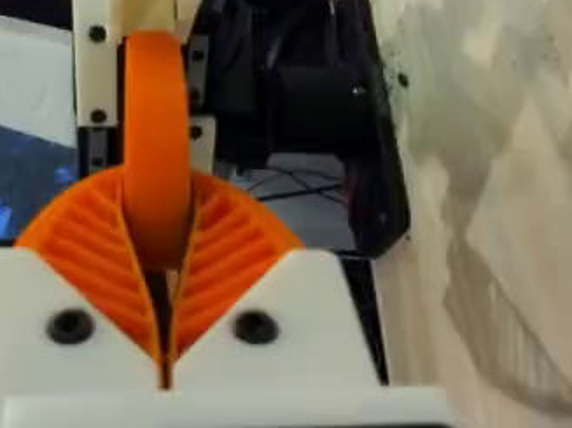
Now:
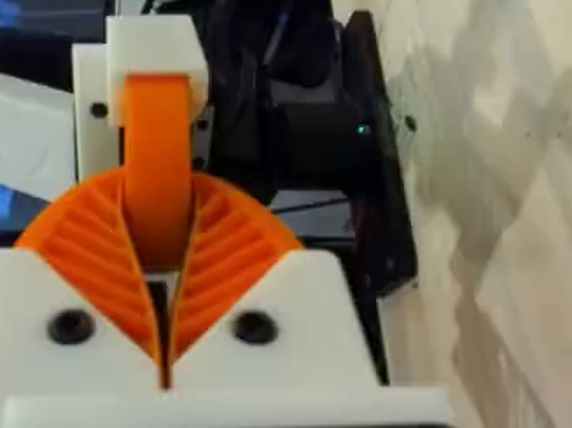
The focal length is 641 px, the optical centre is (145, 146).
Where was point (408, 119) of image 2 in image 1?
[401, 77]
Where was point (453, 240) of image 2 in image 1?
[444, 184]
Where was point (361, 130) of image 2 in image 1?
[355, 91]
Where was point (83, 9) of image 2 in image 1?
hidden
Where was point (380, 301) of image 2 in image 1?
[374, 261]
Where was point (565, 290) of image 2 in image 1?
[552, 208]
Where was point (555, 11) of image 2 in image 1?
out of view
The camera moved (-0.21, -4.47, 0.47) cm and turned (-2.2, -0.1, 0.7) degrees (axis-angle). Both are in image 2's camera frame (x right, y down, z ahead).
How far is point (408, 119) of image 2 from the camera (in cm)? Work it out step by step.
Match in image 1: (401, 77)
Lens distortion: small
Corrected for the turn = (401, 77) rotated by (2.2, 0.1, -0.7) degrees = (403, 49)
Disparity in y = 49 - 119 = -70 px
Pixels from centre = 49 - 146 = -97 px
Depth = (focal length × move down - pixels from centre × move ahead) / disparity = (641 × (-4.47) - (-97) × 0.47) / (-70) = (-2865.27 - (-45.59)) / (-70) = -2819.68 / (-70) = 40.3 cm
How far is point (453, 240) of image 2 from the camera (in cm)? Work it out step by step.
Match in image 1: (444, 184)
Lens distortion: small
Corrected for the turn = (444, 184) rotated by (2.2, 0.1, -0.7) degrees = (445, 156)
Disparity in y = 156 - 240 = -84 px
Pixels from centre = 156 - 146 = 10 px
Depth = (focal length × move down - pixels from centre × move ahead) / disparity = (641 × (-4.47) - 10 × 0.47) / (-84) = (-2865.27 - 4.7) / (-84) = -2869.97 / (-84) = 34.2 cm
